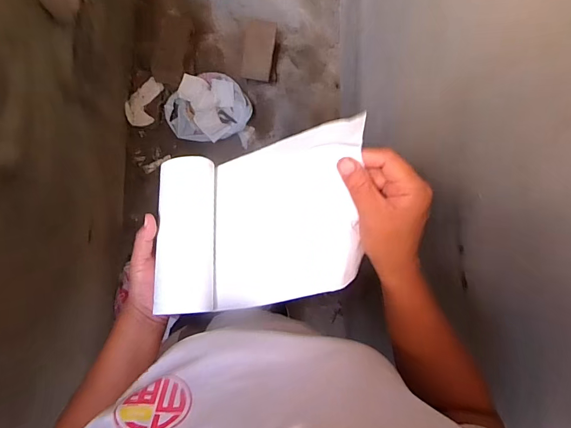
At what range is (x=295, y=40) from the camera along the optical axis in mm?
1665

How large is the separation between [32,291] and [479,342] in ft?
3.068

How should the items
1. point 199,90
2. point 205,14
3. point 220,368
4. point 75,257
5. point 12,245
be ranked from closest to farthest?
point 220,368 < point 12,245 < point 75,257 < point 199,90 < point 205,14

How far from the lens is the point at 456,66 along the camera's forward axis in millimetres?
701

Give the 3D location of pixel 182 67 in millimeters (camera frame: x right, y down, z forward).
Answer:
(-417, -594, 1456)

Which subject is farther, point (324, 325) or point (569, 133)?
point (324, 325)

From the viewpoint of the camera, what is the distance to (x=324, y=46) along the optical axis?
1.692 meters

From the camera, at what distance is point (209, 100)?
4.758 feet

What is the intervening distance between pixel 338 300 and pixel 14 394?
3.530ft

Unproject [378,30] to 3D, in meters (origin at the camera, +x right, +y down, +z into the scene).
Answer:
(0.283, -0.565, 1.139)

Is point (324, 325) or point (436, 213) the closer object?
point (436, 213)

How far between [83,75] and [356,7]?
39.78 inches

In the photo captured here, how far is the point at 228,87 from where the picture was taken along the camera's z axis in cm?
146.9

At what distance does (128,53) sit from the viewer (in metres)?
1.506

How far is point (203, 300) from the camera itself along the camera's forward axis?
42.5cm

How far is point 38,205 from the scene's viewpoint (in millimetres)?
858

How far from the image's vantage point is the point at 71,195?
3.380 feet

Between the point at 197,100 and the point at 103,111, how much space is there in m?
0.360

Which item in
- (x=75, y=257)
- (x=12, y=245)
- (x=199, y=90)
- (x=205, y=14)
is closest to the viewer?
(x=12, y=245)

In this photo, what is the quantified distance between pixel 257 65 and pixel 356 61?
0.401 m

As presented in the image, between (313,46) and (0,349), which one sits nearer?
(0,349)

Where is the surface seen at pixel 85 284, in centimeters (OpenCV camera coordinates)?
(-62.4, 22.0, 110.3)

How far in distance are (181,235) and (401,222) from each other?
0.870 feet
